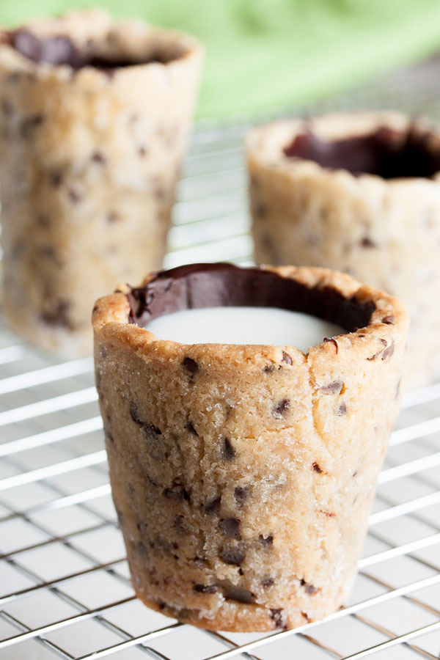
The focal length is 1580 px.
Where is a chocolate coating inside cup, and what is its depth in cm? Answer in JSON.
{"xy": [242, 294], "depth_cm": 29.9}
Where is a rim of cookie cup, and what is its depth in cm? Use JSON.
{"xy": [259, 355], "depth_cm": 26.1}
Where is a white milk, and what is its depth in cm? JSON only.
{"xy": [244, 326], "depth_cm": 28.8}
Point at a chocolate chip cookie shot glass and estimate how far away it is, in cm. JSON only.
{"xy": [246, 443], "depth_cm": 26.5}
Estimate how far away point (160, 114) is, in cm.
36.8
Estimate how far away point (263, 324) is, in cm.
29.1
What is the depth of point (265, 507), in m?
0.271
